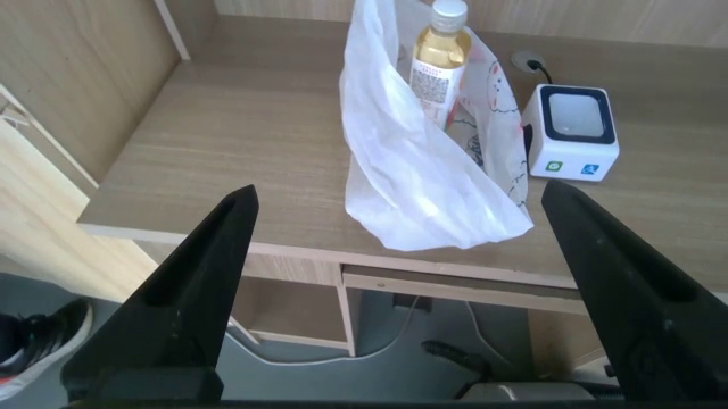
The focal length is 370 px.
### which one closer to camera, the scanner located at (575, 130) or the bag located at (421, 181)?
the bag

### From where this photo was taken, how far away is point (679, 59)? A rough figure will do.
641 millimetres

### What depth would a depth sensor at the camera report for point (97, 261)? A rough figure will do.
770 millimetres

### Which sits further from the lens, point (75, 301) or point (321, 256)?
point (75, 301)

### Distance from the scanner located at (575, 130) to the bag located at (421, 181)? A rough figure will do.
225 millimetres

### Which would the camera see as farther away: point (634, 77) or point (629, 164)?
point (634, 77)

